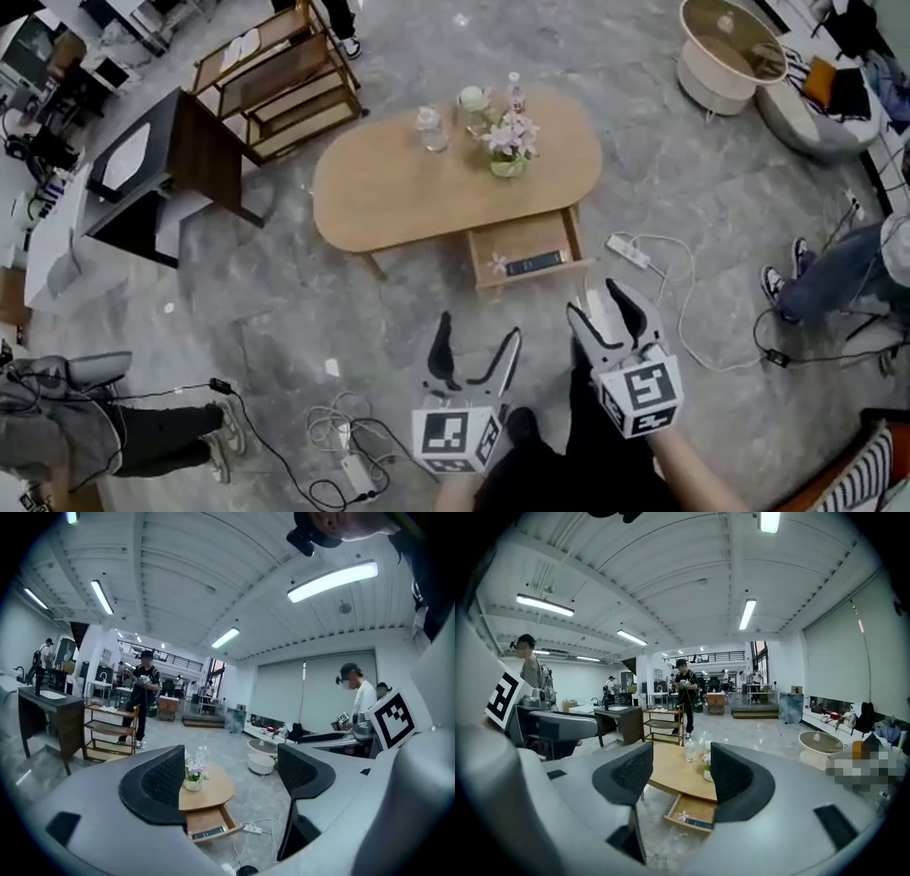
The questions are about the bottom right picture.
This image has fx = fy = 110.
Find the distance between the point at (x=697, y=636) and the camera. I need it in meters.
It's roughly 3.631 m from the lens.

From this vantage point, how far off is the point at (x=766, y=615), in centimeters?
200.2 cm from the camera.

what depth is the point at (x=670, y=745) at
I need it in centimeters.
108.5 cm.

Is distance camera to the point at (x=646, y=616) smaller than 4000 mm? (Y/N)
Y.

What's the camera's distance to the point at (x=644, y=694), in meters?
It's 4.656 m away.

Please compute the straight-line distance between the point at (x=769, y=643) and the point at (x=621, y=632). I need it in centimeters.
Straight line: 522.7 cm.

